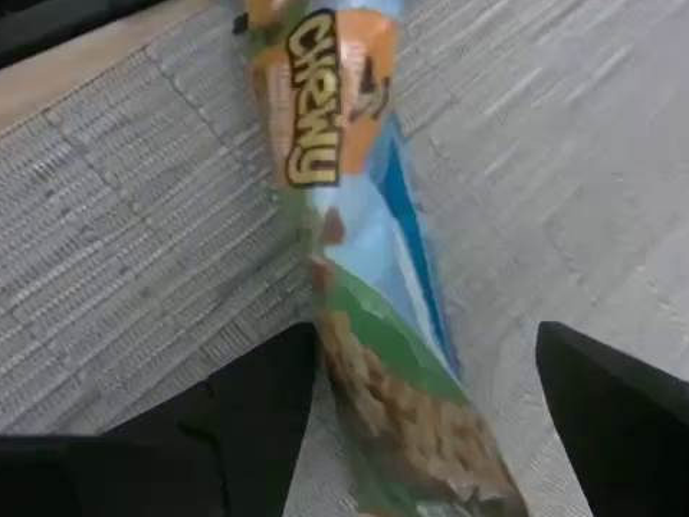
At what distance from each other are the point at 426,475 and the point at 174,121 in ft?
0.288

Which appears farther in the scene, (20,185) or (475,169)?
(475,169)

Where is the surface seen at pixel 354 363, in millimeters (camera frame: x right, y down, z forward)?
(2, 20, 89)

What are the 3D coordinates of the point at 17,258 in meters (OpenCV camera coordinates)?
(-0.063, 0.000, 0.095)

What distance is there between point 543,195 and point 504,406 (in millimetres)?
58

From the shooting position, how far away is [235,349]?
0.104 metres

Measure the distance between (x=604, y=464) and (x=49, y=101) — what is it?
0.404 ft

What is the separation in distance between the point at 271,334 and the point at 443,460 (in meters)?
0.045

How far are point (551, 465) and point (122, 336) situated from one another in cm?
11.3

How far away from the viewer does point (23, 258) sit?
9.5cm

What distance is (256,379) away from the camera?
0.253ft

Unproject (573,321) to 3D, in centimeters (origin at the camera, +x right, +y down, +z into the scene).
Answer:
(6.4, 1.8, 12.6)

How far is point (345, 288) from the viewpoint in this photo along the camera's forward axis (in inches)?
3.50

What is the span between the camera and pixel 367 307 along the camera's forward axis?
88mm

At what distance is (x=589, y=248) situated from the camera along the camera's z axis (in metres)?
0.128

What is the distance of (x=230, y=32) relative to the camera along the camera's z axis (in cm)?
10.5

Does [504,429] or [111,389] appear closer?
[111,389]

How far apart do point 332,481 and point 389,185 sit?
6.9 centimetres

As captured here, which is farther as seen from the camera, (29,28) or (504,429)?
(504,429)

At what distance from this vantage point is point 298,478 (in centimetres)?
10.7

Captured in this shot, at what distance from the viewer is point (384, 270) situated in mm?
89
